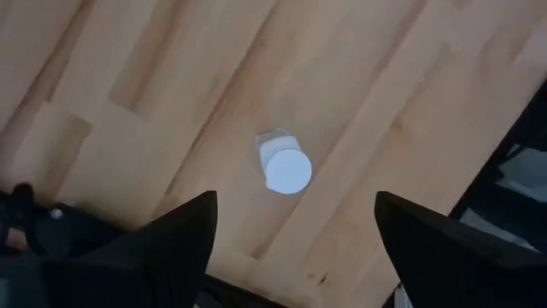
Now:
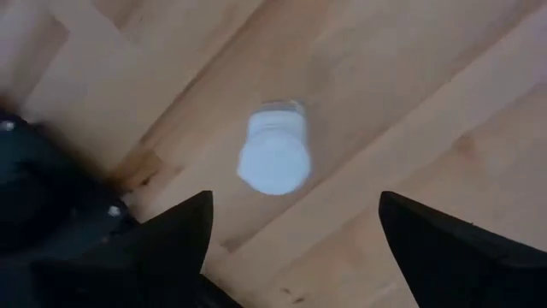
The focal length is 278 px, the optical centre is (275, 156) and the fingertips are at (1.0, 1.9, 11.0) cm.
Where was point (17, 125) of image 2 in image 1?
[65, 210]
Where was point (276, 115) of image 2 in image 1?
[280, 139]
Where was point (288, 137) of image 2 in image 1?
[294, 151]
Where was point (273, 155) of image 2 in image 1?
[288, 166]
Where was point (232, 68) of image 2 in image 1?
[228, 116]
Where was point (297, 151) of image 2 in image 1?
[303, 159]
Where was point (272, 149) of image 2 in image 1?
[287, 162]
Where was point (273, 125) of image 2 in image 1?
[283, 146]
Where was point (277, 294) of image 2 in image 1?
[305, 281]
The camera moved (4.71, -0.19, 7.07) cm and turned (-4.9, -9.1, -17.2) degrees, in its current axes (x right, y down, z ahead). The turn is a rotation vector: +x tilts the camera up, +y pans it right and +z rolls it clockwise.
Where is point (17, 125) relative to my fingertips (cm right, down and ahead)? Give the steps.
Same point in image 1: (65, 210)
Lens distortion: small
Without the rotation = (65, 210) rotated by (4.9, 9.1, 17.2) degrees = (125, 130)
Parallax in x = 125 - 17 = 108 px
Pixels from centre = 125 - 275 = -150 px
Depth = (focal length · move right - pixels from centre · move ahead) / parallax = (278 · 4.71 - (-150) · 7.07) / 108 = (1309.38 - (-1060.5)) / 108 = 2369.88 / 108 = 21.9 cm
Right of the camera ≈ -20.6 cm
Down from the camera ≈ -2.5 cm
Offset = (right, down, depth) - fingertips = (-20.6, -2.5, 21.9) - (1.0, 1.9, 11.0) = (-21.6, -4.4, 10.9) cm
Would the fingertips close on that exact spot? no
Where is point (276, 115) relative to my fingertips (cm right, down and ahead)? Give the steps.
Same point in image 1: (280, 139)
Lens distortion: small
Without the rotation = (280, 139) rotated by (4.9, 9.1, 17.2) degrees = (333, 124)
Parallax in x = 333 - 276 = 57 px
Pixels from centre = 333 - 275 = 58 px
Depth = (focal length · move right - pixels from centre · move ahead) / parallax = (278 · 4.71 - 58 · 7.07) / 57 = (1309.38 - 410.06) / 57 = 899.32 / 57 = 15.8 cm
Right of the camera = (x - centre x) · depth / focal length = (276 - 275) · 15.8 / 278 = 0.1 cm
Down from the camera = (y - centre y) · depth / focal length = (115 - 156) · 15.8 / 278 = -2.3 cm
Offset = (right, down, depth) - fingertips = (0.1, -2.3, 15.8) - (1.0, 1.9, 11.0) = (-0.9, -4.2, 4.8) cm
Would the fingertips close on that exact spot? no
